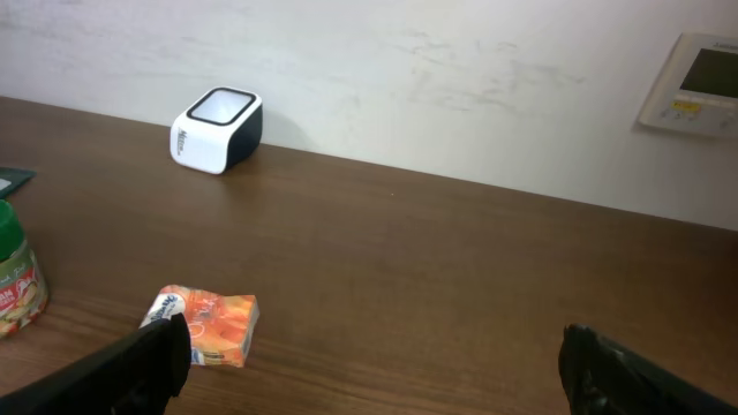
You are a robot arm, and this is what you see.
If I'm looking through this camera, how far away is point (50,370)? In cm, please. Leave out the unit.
25.0
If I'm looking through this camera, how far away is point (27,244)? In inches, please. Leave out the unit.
10.5
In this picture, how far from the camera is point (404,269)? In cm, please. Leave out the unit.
39.6
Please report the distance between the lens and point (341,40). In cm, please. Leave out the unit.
54.9
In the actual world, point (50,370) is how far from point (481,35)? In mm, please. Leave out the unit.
581
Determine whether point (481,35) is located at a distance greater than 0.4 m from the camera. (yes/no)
yes
